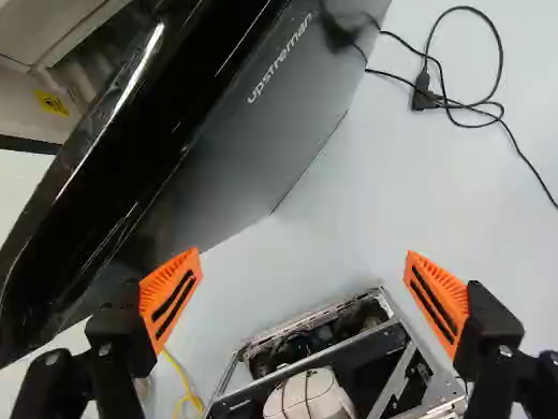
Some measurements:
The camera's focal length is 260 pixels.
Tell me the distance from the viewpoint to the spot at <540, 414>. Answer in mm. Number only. 89
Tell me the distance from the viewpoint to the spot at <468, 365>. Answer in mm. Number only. 108
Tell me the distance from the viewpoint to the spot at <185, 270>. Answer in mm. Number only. 163
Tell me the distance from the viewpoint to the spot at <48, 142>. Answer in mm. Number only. 284
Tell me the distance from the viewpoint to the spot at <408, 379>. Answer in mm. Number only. 443
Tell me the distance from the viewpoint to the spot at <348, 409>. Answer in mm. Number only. 501
